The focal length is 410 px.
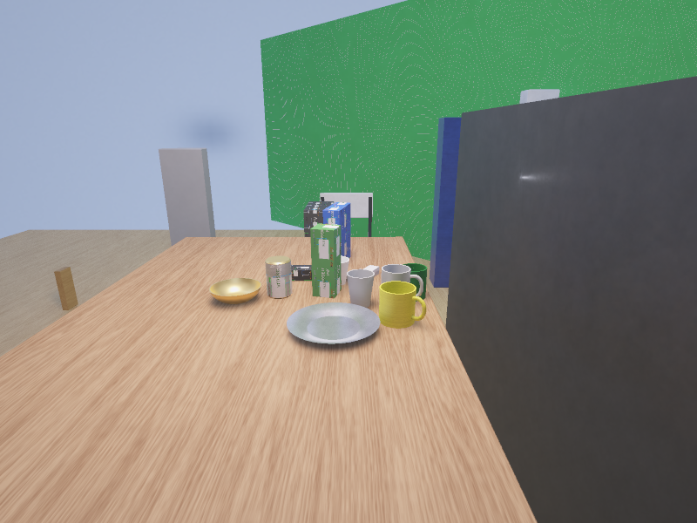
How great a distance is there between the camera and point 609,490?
738 mm

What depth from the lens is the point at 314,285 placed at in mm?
1200

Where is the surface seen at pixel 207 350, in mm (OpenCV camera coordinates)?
(-310, 197, 915)

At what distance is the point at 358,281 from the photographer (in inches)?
43.21

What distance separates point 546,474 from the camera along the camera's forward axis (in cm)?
97.6

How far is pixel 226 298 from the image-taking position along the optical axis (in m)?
1.114

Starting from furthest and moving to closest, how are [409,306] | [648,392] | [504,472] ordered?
[409,306]
[648,392]
[504,472]

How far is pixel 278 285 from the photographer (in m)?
1.178

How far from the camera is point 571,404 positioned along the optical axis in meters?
0.863

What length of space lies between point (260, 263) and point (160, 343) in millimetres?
603

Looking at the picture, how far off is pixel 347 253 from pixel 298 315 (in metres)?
0.519

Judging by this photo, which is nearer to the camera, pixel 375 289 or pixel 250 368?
pixel 250 368

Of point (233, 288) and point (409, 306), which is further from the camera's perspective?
point (233, 288)

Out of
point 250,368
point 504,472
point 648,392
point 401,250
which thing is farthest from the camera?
point 401,250

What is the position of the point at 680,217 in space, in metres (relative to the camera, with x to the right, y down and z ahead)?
(0.462, -0.061, 0.579)

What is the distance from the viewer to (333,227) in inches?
45.66

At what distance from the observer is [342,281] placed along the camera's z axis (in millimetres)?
1294

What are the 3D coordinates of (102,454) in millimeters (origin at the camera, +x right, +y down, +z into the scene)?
(-369, 290, 623)

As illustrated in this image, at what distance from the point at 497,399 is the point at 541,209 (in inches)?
24.97

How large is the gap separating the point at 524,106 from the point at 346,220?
662 millimetres

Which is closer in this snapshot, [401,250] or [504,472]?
[504,472]

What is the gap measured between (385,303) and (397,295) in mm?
41

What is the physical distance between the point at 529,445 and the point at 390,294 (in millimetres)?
546
